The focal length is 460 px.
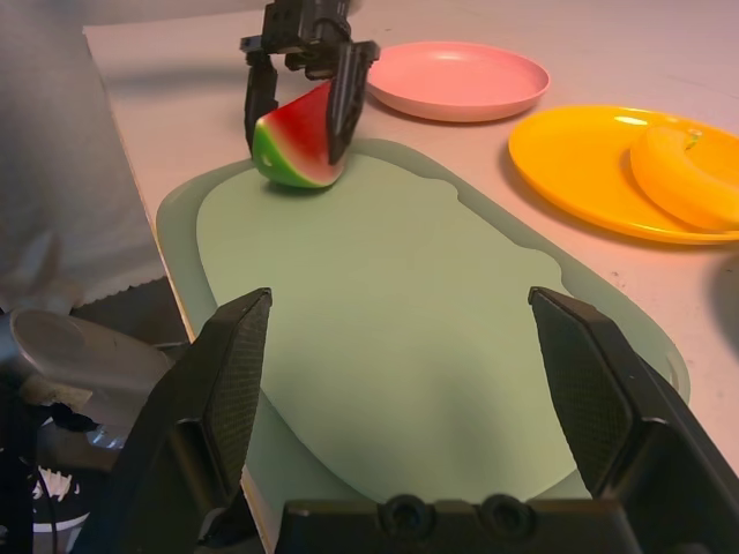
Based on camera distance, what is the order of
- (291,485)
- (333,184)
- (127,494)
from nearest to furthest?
(127,494) → (291,485) → (333,184)

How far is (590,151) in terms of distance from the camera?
370 mm

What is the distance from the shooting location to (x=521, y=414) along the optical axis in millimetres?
206

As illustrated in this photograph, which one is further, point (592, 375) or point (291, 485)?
point (291, 485)

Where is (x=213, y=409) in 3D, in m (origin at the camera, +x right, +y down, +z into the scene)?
(-0.027, 0.024, 0.082)

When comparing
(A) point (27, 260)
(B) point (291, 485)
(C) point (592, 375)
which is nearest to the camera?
(C) point (592, 375)

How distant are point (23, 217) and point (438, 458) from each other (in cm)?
124.8

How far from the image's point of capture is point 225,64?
56.3 cm

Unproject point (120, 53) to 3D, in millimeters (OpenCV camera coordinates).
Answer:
(-322, -297, 599)

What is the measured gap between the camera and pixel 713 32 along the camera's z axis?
63.5 centimetres

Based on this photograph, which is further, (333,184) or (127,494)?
(333,184)

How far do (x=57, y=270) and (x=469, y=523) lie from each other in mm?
1425

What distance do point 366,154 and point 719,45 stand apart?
21.66 inches

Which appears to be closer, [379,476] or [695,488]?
[695,488]

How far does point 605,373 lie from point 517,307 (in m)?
0.168

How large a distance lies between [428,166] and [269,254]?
0.157 meters

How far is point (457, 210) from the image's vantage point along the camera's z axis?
0.319m

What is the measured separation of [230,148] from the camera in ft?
1.287

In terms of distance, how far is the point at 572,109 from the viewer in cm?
40.0

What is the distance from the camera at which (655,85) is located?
0.485 meters

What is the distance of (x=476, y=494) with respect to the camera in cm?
18.0

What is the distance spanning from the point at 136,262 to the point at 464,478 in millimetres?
1337

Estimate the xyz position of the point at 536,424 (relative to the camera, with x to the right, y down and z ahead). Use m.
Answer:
(0.078, 0.066, 0.202)
